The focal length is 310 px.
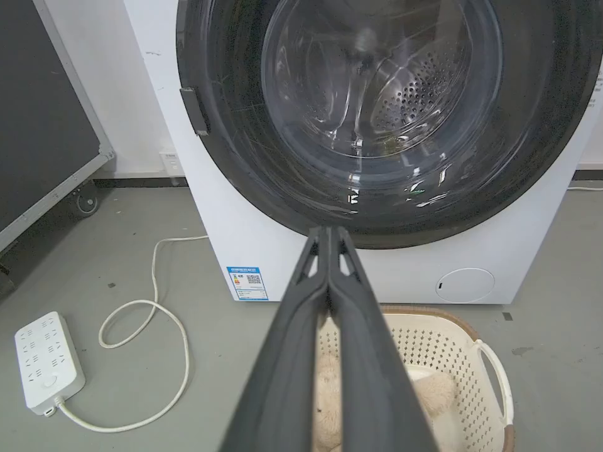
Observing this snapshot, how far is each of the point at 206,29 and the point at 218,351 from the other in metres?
0.58

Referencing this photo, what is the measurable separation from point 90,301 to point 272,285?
0.52 metres

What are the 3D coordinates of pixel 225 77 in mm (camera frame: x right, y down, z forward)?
(-97, -190, 398)

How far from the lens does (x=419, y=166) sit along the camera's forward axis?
46.1cm

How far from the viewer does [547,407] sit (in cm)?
47.8

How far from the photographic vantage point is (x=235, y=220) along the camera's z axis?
56.4cm

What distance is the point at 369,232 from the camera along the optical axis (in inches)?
18.83

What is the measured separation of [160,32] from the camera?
38.5 cm

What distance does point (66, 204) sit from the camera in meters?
1.15

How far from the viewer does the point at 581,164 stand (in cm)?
89.9

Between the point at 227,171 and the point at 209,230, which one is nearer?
the point at 227,171

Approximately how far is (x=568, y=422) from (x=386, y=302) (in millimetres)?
368

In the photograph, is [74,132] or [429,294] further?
[74,132]

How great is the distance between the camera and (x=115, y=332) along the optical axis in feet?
2.47

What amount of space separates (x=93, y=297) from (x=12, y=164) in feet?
1.40

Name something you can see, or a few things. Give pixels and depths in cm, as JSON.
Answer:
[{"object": "door", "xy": [233, 150], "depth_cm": 44.5}, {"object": "dark wheeled case", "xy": [6, 125], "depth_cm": 85.5}]

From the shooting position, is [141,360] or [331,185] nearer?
[331,185]

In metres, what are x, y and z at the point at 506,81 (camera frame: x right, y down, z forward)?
(0.251, -0.179, 0.343)
